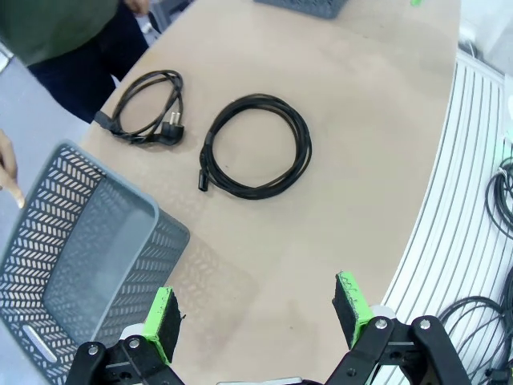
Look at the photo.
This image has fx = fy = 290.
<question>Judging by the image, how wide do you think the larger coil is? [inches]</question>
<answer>6.4 inches.</answer>
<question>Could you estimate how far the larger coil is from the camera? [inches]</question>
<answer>17.0 inches.</answer>
